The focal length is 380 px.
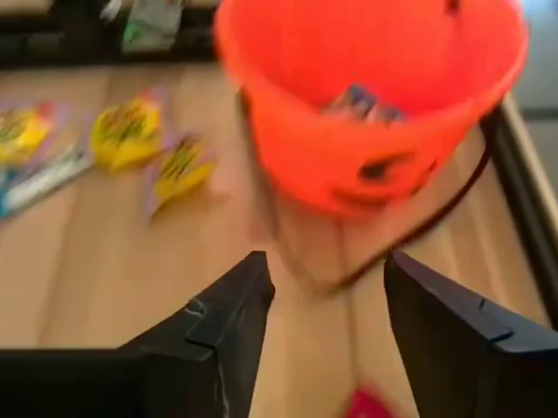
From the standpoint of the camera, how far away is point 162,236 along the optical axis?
0.299 meters

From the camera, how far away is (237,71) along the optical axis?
0.646 ft

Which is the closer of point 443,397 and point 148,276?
point 443,397

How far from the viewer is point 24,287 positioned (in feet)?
0.934

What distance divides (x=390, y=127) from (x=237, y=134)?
19.5cm

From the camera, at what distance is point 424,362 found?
0.080 m

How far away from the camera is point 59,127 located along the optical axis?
1.168ft

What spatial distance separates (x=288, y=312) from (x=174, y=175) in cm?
13.5

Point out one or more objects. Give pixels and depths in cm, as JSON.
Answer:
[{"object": "blue-and-white packet", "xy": [360, 106], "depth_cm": 29.7}]

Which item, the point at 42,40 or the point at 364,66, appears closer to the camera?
the point at 364,66

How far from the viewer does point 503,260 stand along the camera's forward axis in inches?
10.81

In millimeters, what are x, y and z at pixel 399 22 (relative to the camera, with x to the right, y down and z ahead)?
(92, -142, 282)

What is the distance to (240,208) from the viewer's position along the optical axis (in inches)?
12.09

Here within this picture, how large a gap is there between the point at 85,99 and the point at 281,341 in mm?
296

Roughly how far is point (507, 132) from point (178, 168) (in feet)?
0.907

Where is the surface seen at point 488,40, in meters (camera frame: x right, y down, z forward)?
(0.131, -0.105, 0.226)

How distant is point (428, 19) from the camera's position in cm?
26.9

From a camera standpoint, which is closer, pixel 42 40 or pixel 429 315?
pixel 429 315
